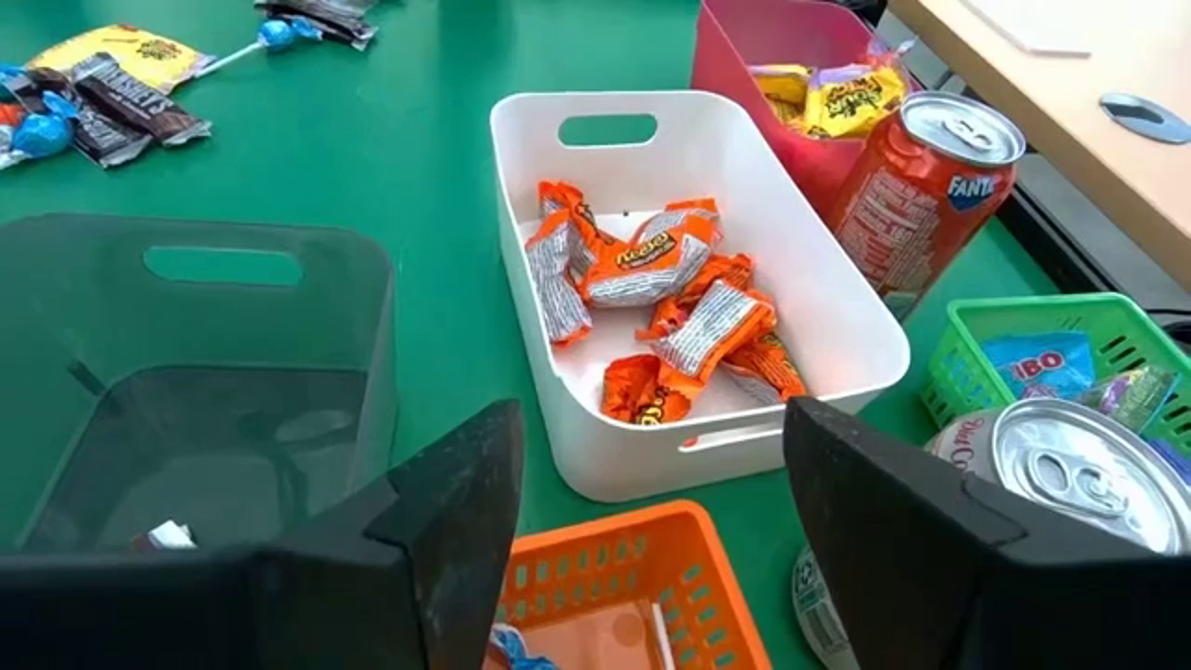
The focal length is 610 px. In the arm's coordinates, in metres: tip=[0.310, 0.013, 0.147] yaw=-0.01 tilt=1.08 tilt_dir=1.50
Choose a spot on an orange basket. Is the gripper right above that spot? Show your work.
Orange basket: pixel (598, 568)
Spot straight below the gripper: (573, 647)
Gap right in the image ≈ 0.005 m
Gap up in the image ≈ 0.018 m
Image right, in the arm's axes = (cos(yaw), sin(yaw)) = (cos(-0.01), sin(-0.01)) = (1.000, -0.010)
Image up, in the arm's axes = (-sin(yaw), cos(yaw)) = (0.010, 1.000)
Move = gap right * image right + gap up * image up = 0.005 * (1.000, -0.010) + 0.018 * (0.010, 1.000) = (0.005, 0.018) m
Goal = tip + move = (0.310, 0.013) + (0.005, 0.018) = (0.315, 0.031) m
Length of the move = sqrt(0.005^2 + 0.018^2) = 0.019 m
Lined up (within 0.02 m)? 0.019 < 0.02, so yes
